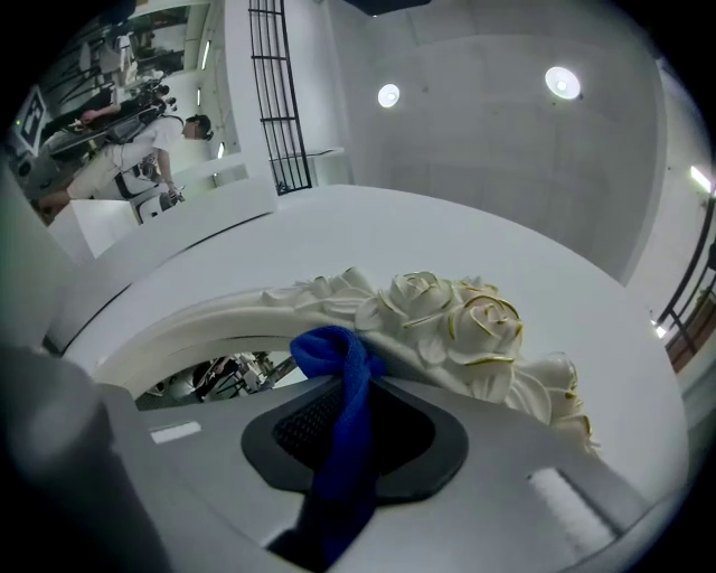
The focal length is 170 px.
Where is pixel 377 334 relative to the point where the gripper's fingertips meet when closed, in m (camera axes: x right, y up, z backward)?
(0.021, 0.024, -0.005)

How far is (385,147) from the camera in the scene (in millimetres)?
3435

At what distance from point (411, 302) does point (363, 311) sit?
0.035m

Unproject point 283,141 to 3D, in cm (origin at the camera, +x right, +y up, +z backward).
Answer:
(-155.3, 318.3, -274.2)

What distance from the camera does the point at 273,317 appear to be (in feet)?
0.478

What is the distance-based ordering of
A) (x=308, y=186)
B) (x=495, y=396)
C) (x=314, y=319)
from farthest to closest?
(x=308, y=186)
(x=314, y=319)
(x=495, y=396)

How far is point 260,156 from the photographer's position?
239.7 centimetres

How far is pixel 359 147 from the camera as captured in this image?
3.654 metres

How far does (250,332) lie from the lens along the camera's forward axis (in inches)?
5.99

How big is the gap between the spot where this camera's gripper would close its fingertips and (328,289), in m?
0.067

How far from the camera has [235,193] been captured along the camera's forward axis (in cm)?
78.2

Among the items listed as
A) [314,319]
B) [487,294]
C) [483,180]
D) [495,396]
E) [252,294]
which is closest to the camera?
[495,396]

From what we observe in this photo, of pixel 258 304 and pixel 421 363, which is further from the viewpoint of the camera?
pixel 258 304

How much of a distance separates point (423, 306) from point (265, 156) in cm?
389.9

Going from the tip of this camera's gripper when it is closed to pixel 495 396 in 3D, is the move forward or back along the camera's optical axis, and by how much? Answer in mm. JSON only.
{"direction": "back", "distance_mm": 37}

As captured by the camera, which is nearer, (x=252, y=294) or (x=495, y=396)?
(x=495, y=396)

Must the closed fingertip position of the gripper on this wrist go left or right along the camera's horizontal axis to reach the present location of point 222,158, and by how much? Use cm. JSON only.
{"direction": "left", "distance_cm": 230.1}

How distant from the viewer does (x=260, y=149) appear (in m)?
2.349

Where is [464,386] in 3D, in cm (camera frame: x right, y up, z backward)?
(5.9, -5.2, -7.6)

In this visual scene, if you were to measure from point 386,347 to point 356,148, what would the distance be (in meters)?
5.241

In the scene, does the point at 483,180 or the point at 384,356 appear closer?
the point at 384,356

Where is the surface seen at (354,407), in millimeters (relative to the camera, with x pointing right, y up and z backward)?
(-1, -69, -89)

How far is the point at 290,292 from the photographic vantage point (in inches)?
6.08

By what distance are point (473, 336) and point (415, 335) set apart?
0.114ft

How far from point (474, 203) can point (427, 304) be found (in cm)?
413.5

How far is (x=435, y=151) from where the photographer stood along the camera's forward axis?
110.50 inches

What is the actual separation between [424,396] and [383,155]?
5.017 metres
